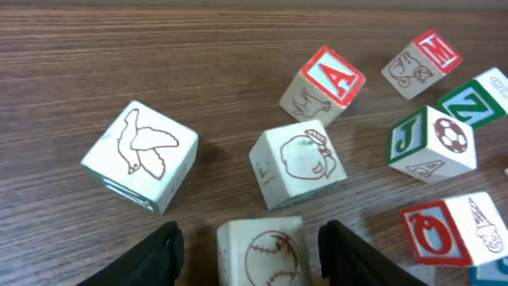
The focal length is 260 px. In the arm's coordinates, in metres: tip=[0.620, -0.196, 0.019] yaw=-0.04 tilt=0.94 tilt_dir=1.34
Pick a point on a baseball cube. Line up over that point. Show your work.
Baseball cube: pixel (262, 253)
Going straight down, the gripper lands at: (252, 235)
Error right in the picture ≈ 0.003 m
Error up in the picture ≈ -0.007 m
Picture right, in the arm's axes = (cos(yaw), sin(yaw)) = (cos(-0.04), sin(-0.04)) = (0.999, -0.040)
Picture up, in the arm's axes = (-sin(yaw), cos(yaw)) = (0.040, 0.999)
Move = error right × picture right + error up × picture up = 0.003 × (0.999, -0.040) + (-0.007) × (0.040, 0.999) = (0.003, -0.007) m
New position = tip + move = (0.620, -0.196) + (0.003, -0.007) = (0.623, -0.203) m
Length of the move = √(0.003² + (-0.007)²) = 0.008 m
Lined up before the move (within 0.02 m)? 0.008 < 0.02, so yes
